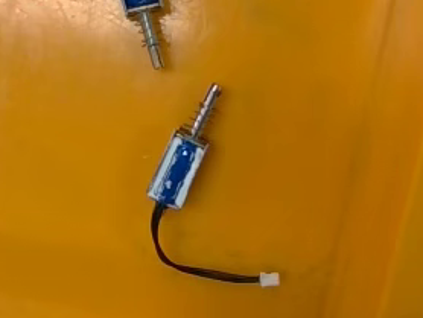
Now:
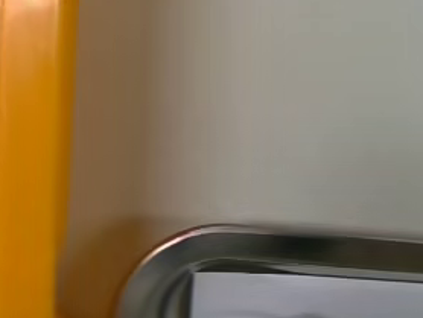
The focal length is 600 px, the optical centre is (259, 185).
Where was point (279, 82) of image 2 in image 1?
out of view
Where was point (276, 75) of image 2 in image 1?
out of view
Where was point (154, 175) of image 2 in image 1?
out of view
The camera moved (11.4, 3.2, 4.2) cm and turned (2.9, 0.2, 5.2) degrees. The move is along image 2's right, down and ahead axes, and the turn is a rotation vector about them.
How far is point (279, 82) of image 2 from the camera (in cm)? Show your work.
Match in image 1: out of view, so can't triangulate
Estimated depth ≈ 22.0 cm
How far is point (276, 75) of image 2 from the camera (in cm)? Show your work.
Match in image 1: out of view, so can't triangulate
Estimated depth ≈ 22.0 cm
